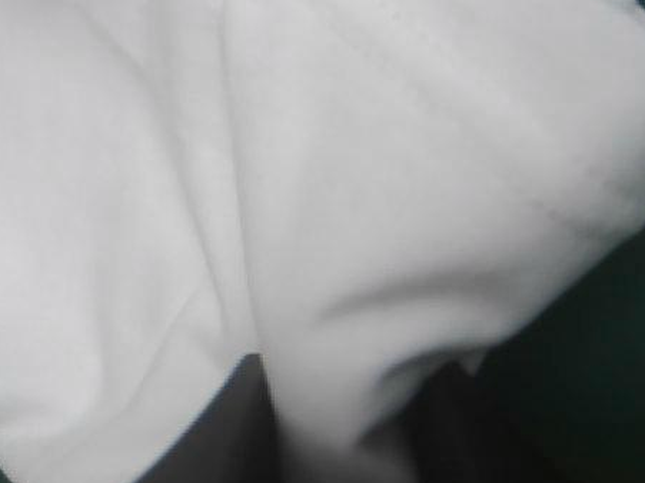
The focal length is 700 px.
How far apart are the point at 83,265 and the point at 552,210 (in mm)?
100

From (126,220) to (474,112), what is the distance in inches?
3.23

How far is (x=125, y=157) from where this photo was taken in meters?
0.149

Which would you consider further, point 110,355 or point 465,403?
point 110,355

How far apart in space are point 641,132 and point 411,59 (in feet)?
0.103

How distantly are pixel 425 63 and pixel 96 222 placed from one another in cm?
8.5

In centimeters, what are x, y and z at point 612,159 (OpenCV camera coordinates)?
(3.7, -1.0, 8.9)

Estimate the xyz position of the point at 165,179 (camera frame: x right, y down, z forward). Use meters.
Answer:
(-0.032, -0.013, 0.142)

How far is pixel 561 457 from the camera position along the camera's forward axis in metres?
0.112

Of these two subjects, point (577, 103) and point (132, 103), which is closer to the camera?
point (577, 103)

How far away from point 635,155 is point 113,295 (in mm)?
102

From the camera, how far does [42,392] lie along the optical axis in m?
0.146

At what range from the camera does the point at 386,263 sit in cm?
9.5

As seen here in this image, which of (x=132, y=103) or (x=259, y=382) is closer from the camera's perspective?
(x=259, y=382)

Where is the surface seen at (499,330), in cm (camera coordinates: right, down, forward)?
(2.5, 1.2, 9.8)

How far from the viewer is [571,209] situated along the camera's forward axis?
0.295ft

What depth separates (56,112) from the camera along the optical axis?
0.159 m

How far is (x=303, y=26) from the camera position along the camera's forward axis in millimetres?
106

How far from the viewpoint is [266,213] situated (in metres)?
0.105

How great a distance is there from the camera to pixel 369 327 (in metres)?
0.097

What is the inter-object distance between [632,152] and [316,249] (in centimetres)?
4.4
